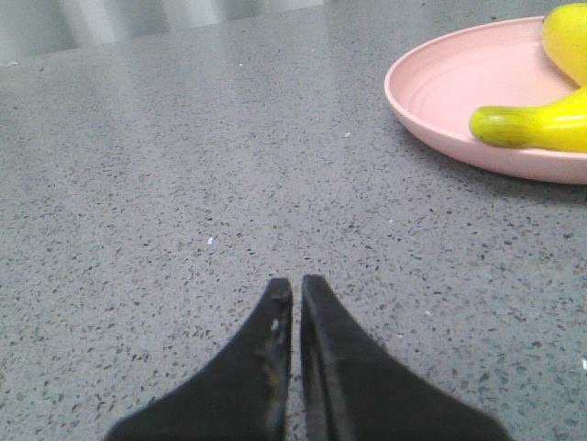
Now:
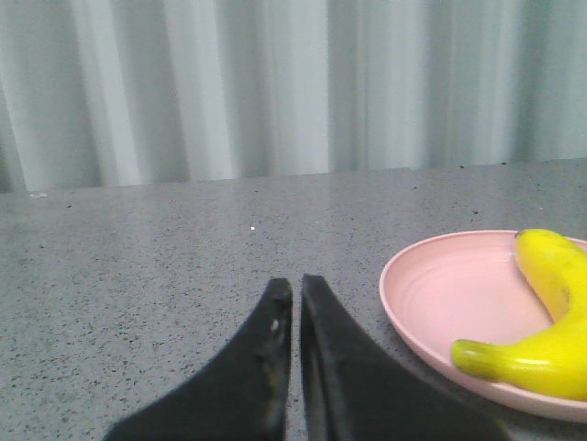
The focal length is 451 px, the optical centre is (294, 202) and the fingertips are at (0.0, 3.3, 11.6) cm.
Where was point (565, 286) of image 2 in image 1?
out of view
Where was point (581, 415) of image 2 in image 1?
out of view
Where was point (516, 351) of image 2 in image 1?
[548, 111]
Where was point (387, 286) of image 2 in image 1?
[394, 85]
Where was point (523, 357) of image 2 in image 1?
[558, 116]
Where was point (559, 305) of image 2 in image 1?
out of view
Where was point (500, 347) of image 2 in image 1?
[529, 109]
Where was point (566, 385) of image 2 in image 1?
out of view
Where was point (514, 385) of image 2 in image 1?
[546, 148]
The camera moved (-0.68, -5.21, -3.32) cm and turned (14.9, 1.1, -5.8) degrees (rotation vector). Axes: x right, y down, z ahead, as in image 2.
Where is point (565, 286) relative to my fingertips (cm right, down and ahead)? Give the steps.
Same point in image 1: out of view, so can't triangulate
Depth by eye ~ 29.2 cm
Right of the camera ~ 17.3 cm
Down from the camera ~ 5.4 cm
From the fingertips = (right, down, depth) - fingertips = (17.3, 5.4, 29.2) - (0.0, 3.3, 11.6) = (17.3, 2.1, 17.6) cm
Is that point where the fingertips would close? no
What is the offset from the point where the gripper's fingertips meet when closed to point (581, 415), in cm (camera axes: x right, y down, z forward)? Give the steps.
Same point in image 1: out of view, so can't triangulate
Depth by eye ~ 21.3 cm
Right of the camera = (x - centre x) * depth / focal length = (581 - 294) * 21.3 / 451 = 13.6 cm
Down from the camera = (y - centre y) * depth / focal length = (415 - 202) * 21.3 / 451 = 10.1 cm
From the fingertips = (right, down, depth) - fingertips = (13.6, 10.1, 21.3) - (0.0, 3.3, 11.6) = (13.6, 6.8, 9.7) cm
Is that point where the fingertips would close? no
